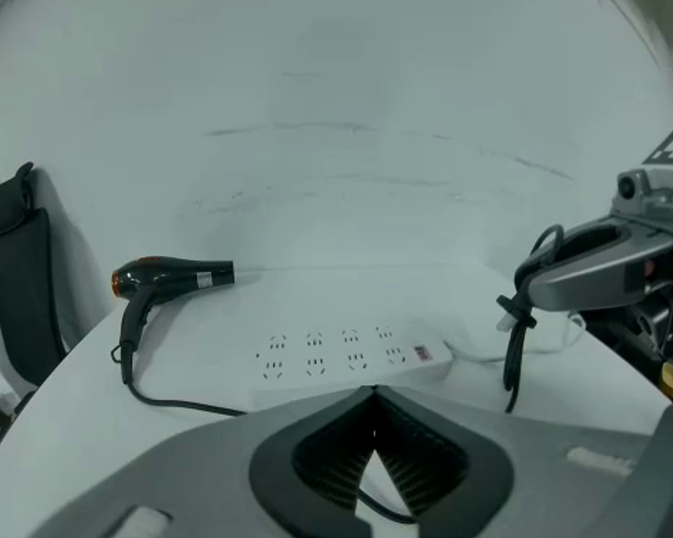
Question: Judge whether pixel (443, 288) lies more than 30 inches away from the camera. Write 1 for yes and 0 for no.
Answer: 0

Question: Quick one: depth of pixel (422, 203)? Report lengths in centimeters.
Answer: About 47.0 centimeters

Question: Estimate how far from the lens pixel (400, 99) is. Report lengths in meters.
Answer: About 0.382 meters

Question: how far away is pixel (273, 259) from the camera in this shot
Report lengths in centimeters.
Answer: About 50.7 centimeters

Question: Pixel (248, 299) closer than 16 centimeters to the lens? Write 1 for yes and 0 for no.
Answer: 0

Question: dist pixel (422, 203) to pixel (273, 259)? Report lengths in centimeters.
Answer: About 36.8 centimeters

